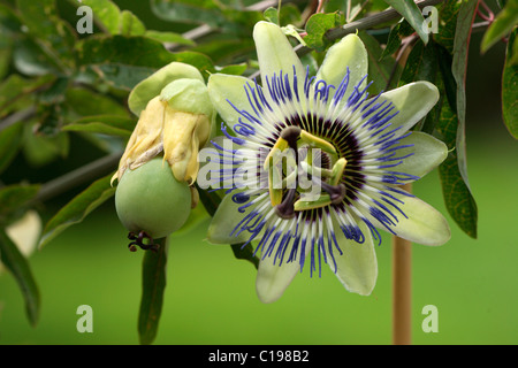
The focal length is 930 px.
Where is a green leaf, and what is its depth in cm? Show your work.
Location: (455, 177)
Edges: (442, 104), (470, 236)
Size in the image = √((470 - 442)² + (236 - 104)²) = 135 px
True size ≈ 4.6 cm
Depth = focal length × true size / size in the image = 930 × 4.6 / 135 = 31.7 cm
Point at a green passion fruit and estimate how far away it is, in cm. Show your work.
Location: (151, 202)
Edges: (145, 247), (158, 156)
Size in the image = √((158 - 145)² + (247 - 156)²) = 92 px
True size ≈ 2.8 cm
Depth = focal length × true size / size in the image = 930 × 2.8 / 92 = 28.3 cm
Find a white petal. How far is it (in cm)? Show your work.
Location: (419, 222)
Edges: (370, 216), (450, 236)
Size in the image = √((450 - 370)² + (236 - 216)²) = 82 px
True size ≈ 2.6 cm
Depth = focal length × true size / size in the image = 930 × 2.6 / 82 = 29.5 cm
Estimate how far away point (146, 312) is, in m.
0.35
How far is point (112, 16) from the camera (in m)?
0.39
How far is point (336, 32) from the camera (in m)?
0.30
